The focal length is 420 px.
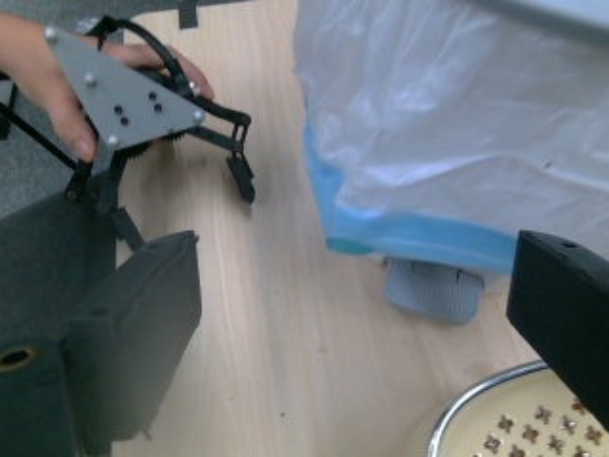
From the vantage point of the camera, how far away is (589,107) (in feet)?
0.396

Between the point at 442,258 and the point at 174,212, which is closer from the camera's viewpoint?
the point at 442,258

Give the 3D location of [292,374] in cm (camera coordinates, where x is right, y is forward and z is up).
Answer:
(-0.9, 29.6, -10.4)

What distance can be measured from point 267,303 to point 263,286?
1.4 centimetres

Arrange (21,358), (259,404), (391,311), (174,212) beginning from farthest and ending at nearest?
(174,212)
(391,311)
(259,404)
(21,358)

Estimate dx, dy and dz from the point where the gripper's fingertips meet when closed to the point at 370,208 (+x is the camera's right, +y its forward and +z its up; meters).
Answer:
(0.014, 0.055, 0.014)

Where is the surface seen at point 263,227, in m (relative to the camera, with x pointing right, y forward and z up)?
(-0.034, 0.351, 0.001)

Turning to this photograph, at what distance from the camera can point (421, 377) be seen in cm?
29.2

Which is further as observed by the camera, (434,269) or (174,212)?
(174,212)

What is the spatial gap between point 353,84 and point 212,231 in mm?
217

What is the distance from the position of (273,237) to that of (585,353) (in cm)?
28.3

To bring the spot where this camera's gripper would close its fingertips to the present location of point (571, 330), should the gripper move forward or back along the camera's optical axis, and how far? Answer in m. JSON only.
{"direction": "back", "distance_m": 0.034}

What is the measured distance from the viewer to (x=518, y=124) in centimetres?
13.2

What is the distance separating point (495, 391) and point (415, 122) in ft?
0.396

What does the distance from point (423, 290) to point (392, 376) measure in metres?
0.065

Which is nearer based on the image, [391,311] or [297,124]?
[391,311]

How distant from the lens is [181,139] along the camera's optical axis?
0.393m

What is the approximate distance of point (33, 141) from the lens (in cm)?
122.9

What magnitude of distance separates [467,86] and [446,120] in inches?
0.50

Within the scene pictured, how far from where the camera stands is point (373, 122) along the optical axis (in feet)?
0.492

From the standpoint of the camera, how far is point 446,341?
0.997 feet

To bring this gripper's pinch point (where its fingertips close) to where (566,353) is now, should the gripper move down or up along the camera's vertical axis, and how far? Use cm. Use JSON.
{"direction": "down", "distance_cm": 1.8}

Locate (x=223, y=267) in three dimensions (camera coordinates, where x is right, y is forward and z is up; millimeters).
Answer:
(-65, 335, -31)

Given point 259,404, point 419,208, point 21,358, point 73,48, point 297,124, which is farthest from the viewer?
point 297,124

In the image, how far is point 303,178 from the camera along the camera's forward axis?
14.67 inches

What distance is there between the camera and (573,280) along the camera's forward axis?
7.7cm

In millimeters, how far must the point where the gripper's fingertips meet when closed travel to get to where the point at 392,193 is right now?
55
